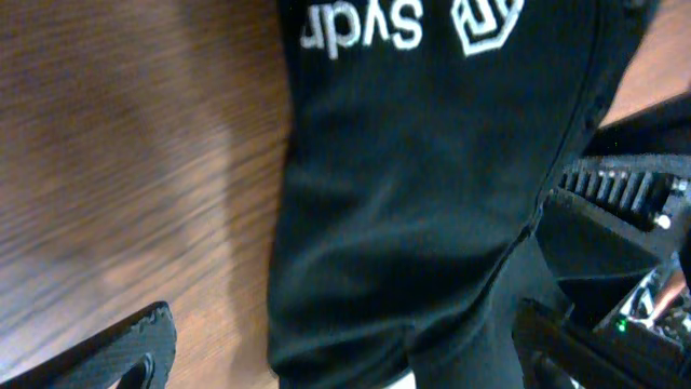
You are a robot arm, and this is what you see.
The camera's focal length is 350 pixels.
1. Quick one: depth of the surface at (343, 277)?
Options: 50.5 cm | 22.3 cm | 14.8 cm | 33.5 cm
14.8 cm
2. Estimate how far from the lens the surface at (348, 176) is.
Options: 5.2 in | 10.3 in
5.2 in
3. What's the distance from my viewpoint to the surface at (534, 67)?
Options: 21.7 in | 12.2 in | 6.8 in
6.8 in
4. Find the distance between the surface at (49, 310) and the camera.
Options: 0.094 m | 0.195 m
0.094 m
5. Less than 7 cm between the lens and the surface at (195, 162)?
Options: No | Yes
No
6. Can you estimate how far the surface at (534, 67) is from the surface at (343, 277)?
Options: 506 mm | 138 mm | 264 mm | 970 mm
138 mm
